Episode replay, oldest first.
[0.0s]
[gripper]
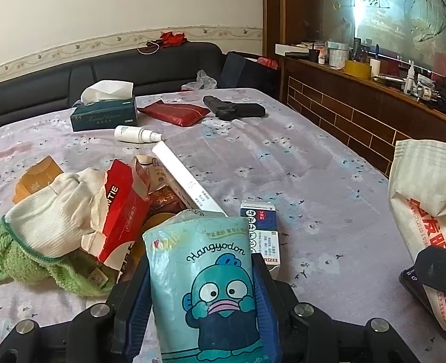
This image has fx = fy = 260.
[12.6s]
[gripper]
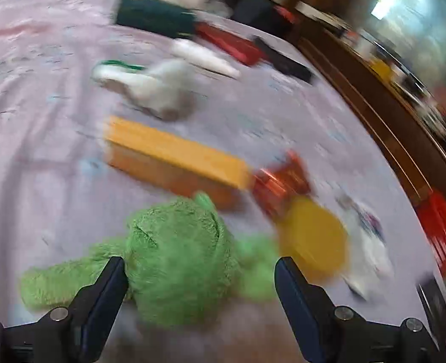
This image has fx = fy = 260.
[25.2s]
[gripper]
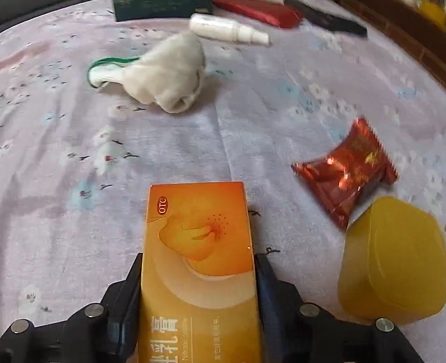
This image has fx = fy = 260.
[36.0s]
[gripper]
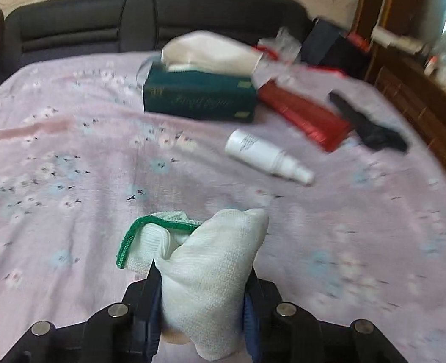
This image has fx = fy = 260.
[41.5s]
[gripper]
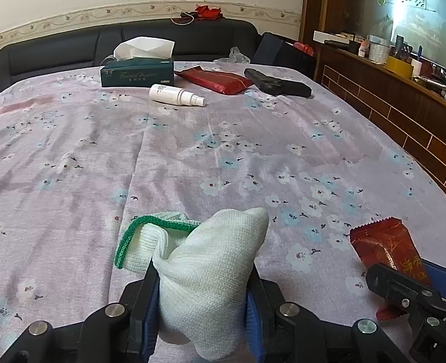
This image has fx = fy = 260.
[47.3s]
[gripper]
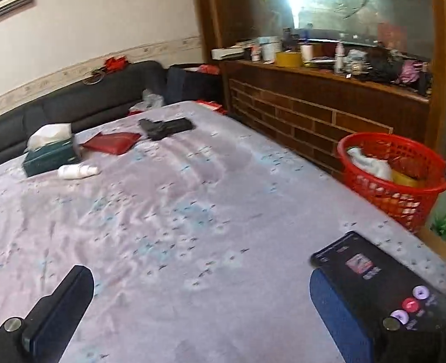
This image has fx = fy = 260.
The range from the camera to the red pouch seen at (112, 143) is 565 mm.
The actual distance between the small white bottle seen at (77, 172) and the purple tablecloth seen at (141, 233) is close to 248 mm.
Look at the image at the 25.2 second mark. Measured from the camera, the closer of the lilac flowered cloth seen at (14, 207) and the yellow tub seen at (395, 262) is the yellow tub.
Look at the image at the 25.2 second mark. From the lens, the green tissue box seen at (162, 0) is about 293 mm away.
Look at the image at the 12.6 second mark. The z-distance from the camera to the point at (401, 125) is 728 mm.
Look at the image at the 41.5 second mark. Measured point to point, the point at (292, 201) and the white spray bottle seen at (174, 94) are 264 mm apart.
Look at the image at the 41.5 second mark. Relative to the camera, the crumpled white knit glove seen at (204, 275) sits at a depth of 82 mm.
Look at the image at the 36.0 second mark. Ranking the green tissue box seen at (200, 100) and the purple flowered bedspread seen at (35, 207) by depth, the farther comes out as the green tissue box.
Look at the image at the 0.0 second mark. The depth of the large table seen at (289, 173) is 365 mm.
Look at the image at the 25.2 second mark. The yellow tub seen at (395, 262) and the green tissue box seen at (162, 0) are 386 mm apart.
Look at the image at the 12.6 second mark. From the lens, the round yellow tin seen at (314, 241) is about 190 mm away.
